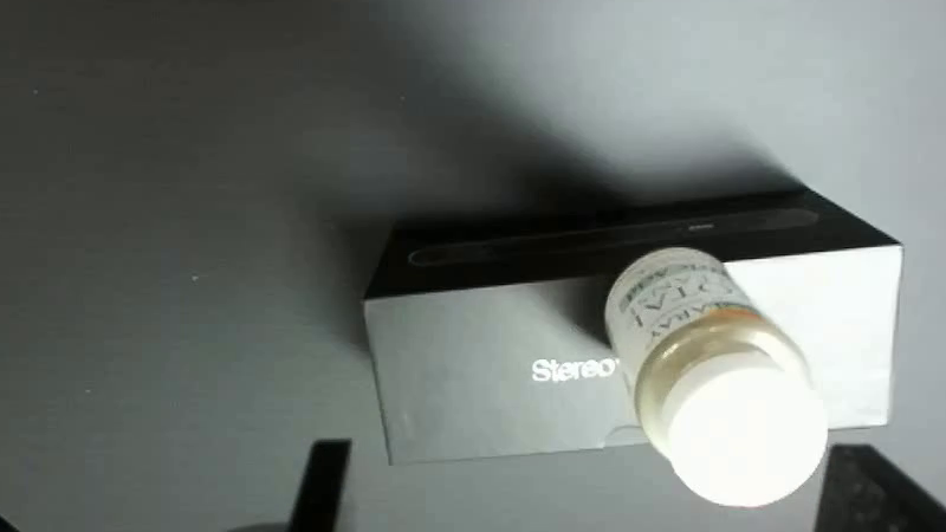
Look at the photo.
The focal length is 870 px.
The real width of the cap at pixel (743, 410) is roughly 41 mm.
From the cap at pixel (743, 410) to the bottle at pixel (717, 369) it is 13 mm.
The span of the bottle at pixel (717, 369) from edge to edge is 46 mm.
